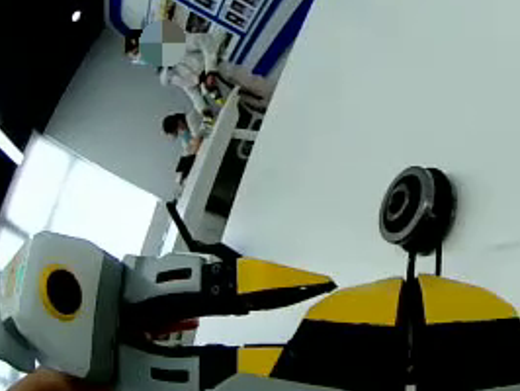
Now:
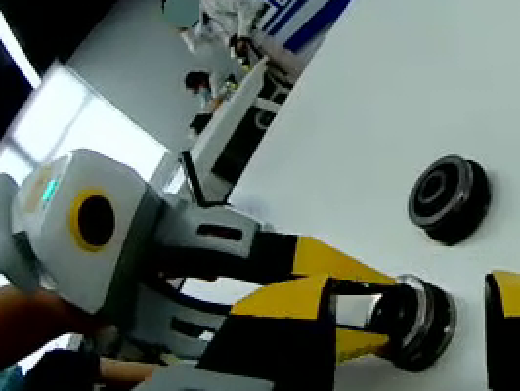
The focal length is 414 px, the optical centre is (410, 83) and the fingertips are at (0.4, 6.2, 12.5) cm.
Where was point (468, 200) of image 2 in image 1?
[433, 209]
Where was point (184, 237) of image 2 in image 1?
[145, 289]
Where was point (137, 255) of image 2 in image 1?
[112, 316]
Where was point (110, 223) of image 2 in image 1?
[77, 292]
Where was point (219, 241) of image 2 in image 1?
[175, 284]
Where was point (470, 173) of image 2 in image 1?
[431, 181]
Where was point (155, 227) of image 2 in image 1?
[122, 287]
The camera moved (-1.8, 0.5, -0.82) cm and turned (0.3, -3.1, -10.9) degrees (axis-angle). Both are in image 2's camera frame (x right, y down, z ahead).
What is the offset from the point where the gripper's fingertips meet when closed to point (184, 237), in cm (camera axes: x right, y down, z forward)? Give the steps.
In image 1: (145, 289)
Lens distortion: too large to triangulate
Estimated depth: about 17.5 cm
Right of the camera: about -11.3 cm
Down from the camera: about 7.7 cm
From the fingertips = (right, down, depth) - fingertips = (-11.3, 7.7, 17.5) - (0.4, 6.2, 12.5) = (-11.7, 1.5, 5.0) cm
Is that point where the fingertips would close? no
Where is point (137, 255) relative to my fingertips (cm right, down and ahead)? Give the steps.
In image 1: (112, 316)
Lens distortion: too large to triangulate
Estimated depth: about 15.3 cm
Right of the camera: about -13.0 cm
Down from the camera: about 8.1 cm
From the fingertips = (right, down, depth) - fingertips = (-13.0, 8.1, 15.3) - (0.4, 6.2, 12.5) = (-13.4, 1.9, 2.8) cm
Is that point where the fingertips would close? no
